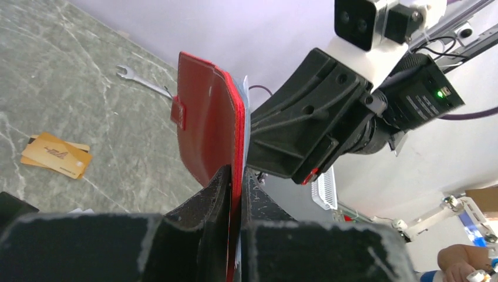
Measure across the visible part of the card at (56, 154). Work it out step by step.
True span ≈ 5.2 cm
Edges: (50, 168), (63, 141)
Apparent span = √((63 − 50)² + (168 − 141)²) = 30 px
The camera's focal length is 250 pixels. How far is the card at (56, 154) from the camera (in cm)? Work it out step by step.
Depth = focal length × true span ÷ apparent span = 250 × 5.2 ÷ 30 = 43.3 cm
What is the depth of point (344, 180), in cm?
181.2
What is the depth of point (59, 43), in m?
0.547
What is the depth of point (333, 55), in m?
0.214
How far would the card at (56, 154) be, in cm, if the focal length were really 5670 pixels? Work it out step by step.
Depth = focal length × true span ÷ apparent span = 5670 × 5.2 ÷ 30 = 982.8 cm
